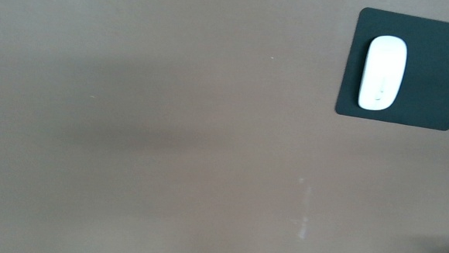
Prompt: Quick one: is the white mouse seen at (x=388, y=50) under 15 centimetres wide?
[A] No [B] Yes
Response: B

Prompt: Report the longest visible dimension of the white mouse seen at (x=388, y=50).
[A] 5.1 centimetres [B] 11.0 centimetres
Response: B

